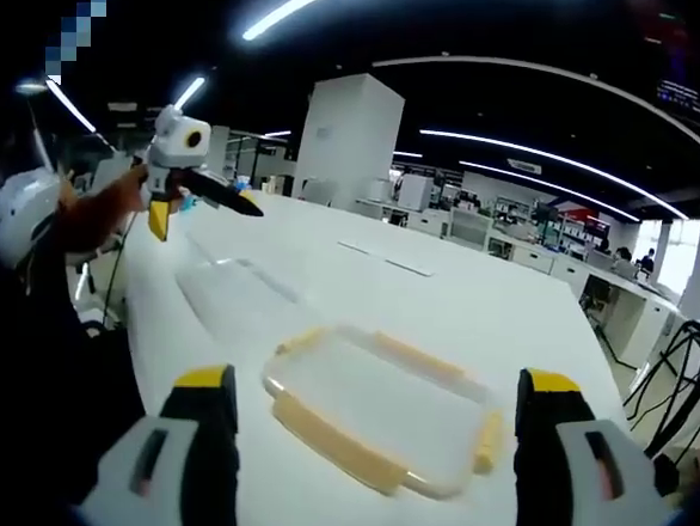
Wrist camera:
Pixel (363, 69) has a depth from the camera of 2.840 m.
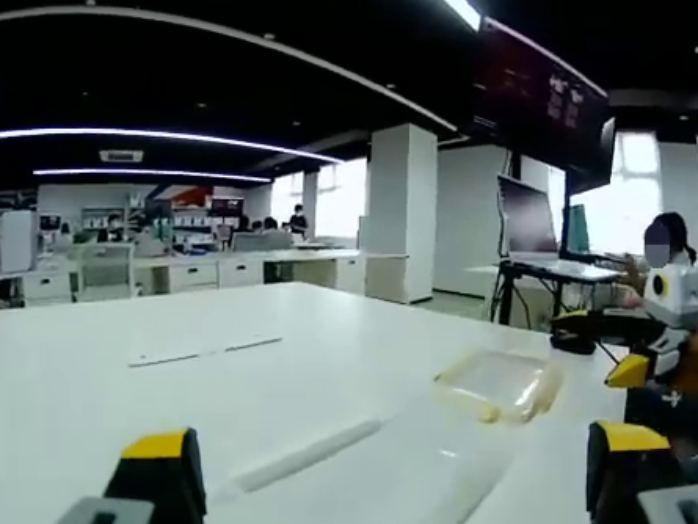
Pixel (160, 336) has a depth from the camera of 0.587 m.
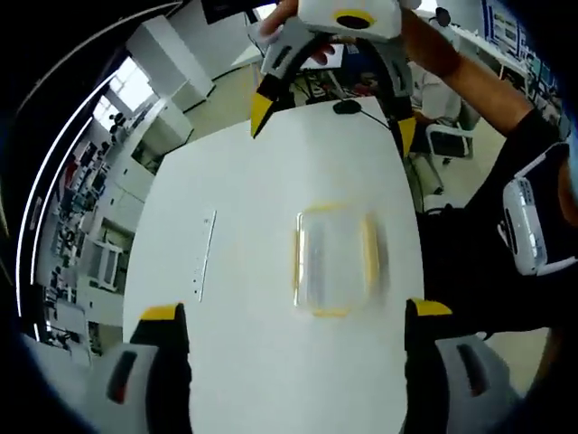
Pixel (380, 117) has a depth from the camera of 0.536 m.
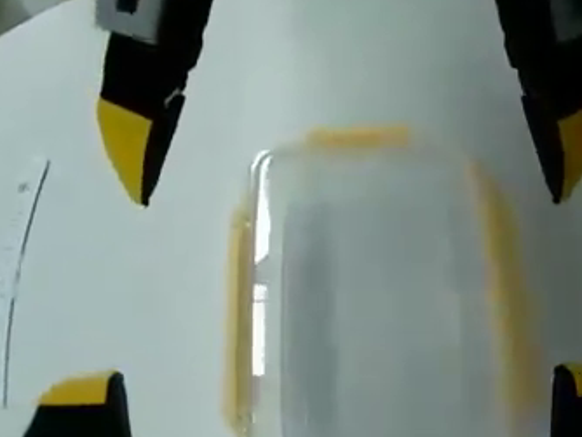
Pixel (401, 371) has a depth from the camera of 0.224 m.
